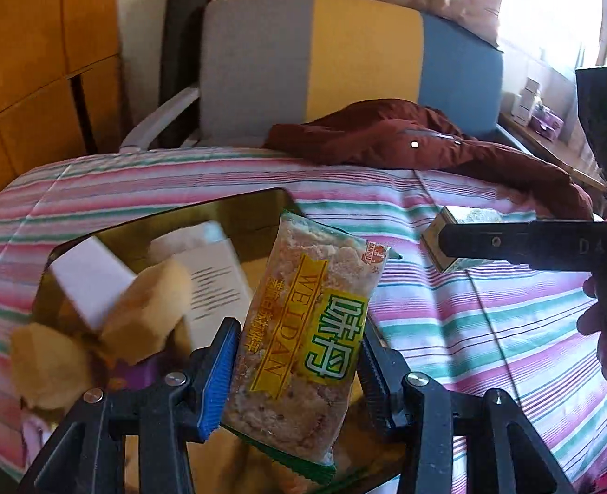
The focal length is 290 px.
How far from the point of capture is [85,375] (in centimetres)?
14.9

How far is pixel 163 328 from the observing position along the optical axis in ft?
0.47

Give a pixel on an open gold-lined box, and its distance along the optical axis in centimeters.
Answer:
(227, 211), 29.6 centimeters

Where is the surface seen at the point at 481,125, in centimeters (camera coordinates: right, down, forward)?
(69.5, -46.7, 87.9)

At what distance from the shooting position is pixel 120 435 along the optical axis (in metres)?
0.06

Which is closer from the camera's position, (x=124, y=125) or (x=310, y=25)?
(x=310, y=25)

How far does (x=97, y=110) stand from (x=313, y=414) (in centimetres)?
130.9

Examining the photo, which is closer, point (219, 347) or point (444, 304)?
point (219, 347)

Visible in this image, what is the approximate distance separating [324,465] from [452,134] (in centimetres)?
66.1

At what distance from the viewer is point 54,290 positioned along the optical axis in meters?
0.20

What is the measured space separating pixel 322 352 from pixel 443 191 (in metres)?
0.42

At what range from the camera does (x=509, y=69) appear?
0.93 metres

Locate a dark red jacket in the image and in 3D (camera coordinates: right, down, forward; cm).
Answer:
(394,142), at (14.3, -16.2, 40.7)

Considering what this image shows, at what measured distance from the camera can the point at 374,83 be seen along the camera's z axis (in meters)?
0.83

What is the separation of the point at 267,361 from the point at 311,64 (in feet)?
3.12

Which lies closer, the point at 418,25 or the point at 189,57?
the point at 418,25

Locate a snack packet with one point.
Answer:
(302, 342)

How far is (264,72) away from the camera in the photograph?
0.82 metres

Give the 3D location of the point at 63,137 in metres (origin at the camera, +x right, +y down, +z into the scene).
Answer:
(-0.868, -0.399, 0.706)

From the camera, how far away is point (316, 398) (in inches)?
3.57
